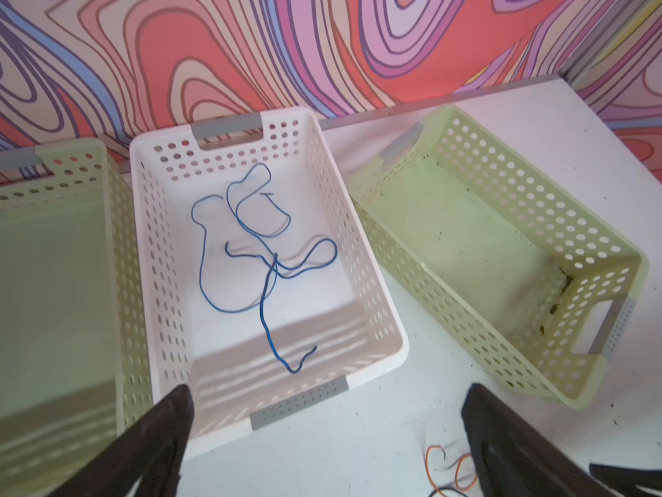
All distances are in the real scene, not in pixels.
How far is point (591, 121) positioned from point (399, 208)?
0.455m

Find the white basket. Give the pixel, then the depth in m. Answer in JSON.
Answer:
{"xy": [169, 258], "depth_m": 0.303}

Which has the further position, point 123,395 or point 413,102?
point 413,102

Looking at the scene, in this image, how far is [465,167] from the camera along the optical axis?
1.354 ft

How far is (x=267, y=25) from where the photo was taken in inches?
13.08

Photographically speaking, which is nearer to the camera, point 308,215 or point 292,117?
point 292,117

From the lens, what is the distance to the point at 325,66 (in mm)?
405

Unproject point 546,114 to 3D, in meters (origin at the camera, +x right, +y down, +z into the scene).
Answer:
(0.407, -0.236, 0.525)

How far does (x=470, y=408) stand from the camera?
93 millimetres

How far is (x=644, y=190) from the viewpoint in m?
0.476

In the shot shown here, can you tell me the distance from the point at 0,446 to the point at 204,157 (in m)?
0.321

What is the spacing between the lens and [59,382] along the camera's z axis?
0.273 metres

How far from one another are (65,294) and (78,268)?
0.095 ft

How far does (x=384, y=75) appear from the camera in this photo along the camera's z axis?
455mm

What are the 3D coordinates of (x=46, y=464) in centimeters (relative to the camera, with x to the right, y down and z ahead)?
(-25.5, 18.0, 24.9)

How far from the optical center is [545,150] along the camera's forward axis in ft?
1.602

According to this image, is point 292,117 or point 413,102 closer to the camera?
point 292,117

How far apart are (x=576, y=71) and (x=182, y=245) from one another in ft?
2.734

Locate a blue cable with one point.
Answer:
[264,258]
